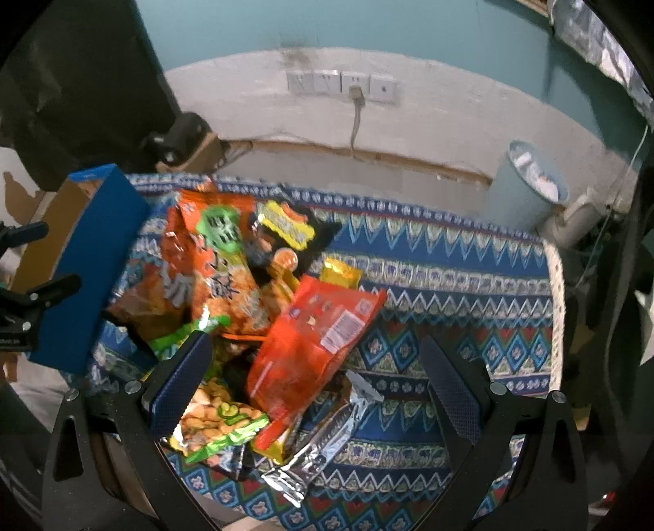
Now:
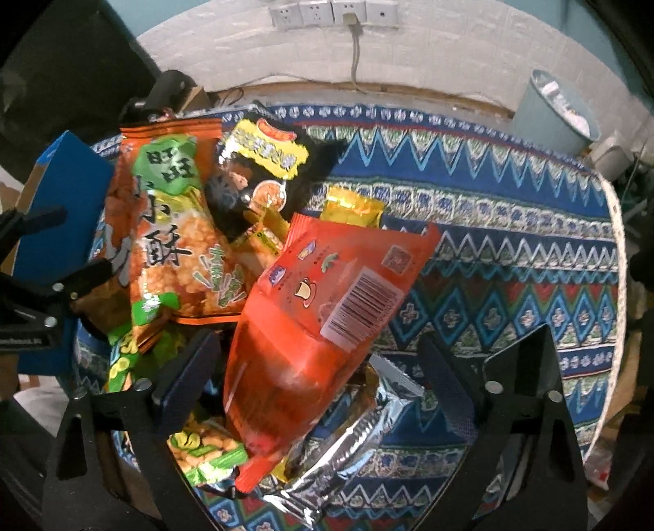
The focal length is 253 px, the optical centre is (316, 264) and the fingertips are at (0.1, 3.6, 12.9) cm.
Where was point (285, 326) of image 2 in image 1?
[300, 340]
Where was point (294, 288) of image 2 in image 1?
[305, 319]
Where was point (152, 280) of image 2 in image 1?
[214, 307]
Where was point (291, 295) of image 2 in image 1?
[303, 323]
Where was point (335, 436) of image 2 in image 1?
[320, 424]
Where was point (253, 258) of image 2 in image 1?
[273, 301]
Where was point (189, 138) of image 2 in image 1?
[234, 210]
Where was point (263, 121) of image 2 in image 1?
[285, 204]
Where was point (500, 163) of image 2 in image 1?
[451, 242]
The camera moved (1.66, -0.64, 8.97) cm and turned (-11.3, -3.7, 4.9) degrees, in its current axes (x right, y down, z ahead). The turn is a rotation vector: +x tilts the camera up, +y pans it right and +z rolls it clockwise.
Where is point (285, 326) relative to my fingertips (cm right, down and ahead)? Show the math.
Same point in image 1: (300, 340)
Lens distortion: too large to triangulate
Depth ≈ 10.8 cm
Right of the camera = (x − centre x) × depth ÷ focal length = (285 − 316) × 10.8 ÷ 253 = -1.3 cm
Down from the camera = (y − centre y) × depth ÷ focal length = (326 − 264) × 10.8 ÷ 253 = 2.6 cm
From the fingertips = (right, down, depth) − fingertips = (-1.3, 2.6, 10.8) − (0.1, 3.6, 12.9) = (-1.4, -1.0, -2.1) cm
Between the fingers? maybe
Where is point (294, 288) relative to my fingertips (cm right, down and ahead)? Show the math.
Same point in image 1: (305, 319)
Lens distortion: small
Without the rotation = (305, 319) rotated by (11.3, 3.7, -4.9) degrees = (324, 268)
Disparity in x = 324 − 294 = 30 px
Pixels from centre = 324 − 316 = 8 px
Depth = (focal length × move right − pixels from centre × move ahead) ÷ disparity = (253 × 1.66 − 8 × 8.97) ÷ 30 = (419.98 − 71.76) ÷ 30 = 348.22 ÷ 30 = 11.6 cm
Right of the camera = (x − centre x) × depth ÷ focal length = (294 − 316) × 11.6 ÷ 253 = -1.0 cm
Down from the camera = (y − centre y) × depth ÷ focal length = (288 − 264) × 11.6 ÷ 253 = 1.1 cm
From the fingertips = (right, down, depth) − fingertips = (-1.0, 1.1, 11.6) − (0.1, 3.6, 12.9) = (-1.1, -2.5, -1.3) cm
Between the fingers? no
